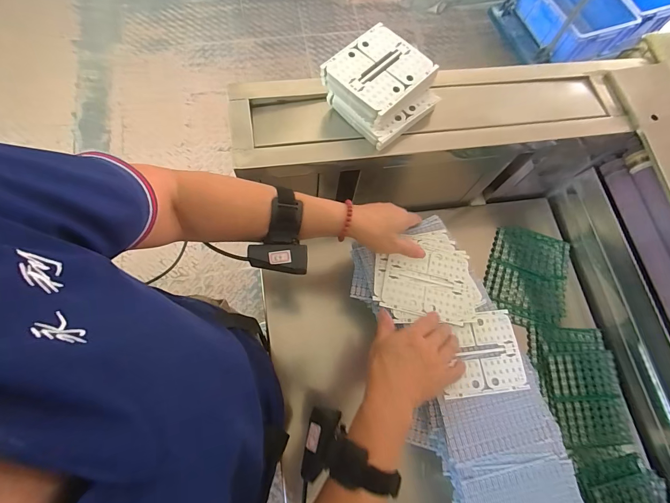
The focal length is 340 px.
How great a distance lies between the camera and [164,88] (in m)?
1.631

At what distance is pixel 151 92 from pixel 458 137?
5.480ft

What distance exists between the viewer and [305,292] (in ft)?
2.457

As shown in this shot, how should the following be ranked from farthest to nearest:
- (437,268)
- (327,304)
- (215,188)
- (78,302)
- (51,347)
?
(327,304), (437,268), (215,188), (78,302), (51,347)

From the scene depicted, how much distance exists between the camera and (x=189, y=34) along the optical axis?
1.753 meters

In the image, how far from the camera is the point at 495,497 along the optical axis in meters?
0.402

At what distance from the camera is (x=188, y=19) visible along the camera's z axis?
179.7 centimetres

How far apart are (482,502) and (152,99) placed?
75.47 inches

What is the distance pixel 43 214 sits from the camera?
0.713 feet

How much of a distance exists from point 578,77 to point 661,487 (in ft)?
2.143

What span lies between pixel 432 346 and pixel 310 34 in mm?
1912

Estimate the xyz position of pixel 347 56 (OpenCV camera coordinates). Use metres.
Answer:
(0.016, -0.256, 0.443)

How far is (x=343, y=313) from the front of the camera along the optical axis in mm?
724

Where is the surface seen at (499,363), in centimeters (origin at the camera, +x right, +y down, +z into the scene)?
(22.0, 15.0, 45.4)

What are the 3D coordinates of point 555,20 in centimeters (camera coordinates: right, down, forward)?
(103.0, -108.0, 158.0)

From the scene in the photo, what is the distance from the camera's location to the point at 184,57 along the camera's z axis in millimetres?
1712

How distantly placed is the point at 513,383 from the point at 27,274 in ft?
1.659

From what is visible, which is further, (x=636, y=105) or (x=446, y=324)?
(x=636, y=105)

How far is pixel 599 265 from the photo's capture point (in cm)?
64.9

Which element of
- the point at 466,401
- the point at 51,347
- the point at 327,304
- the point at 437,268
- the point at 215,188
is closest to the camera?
the point at 51,347

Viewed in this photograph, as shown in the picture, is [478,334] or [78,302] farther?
[478,334]

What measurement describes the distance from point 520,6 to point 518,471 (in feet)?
6.746

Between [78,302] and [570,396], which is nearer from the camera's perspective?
[78,302]
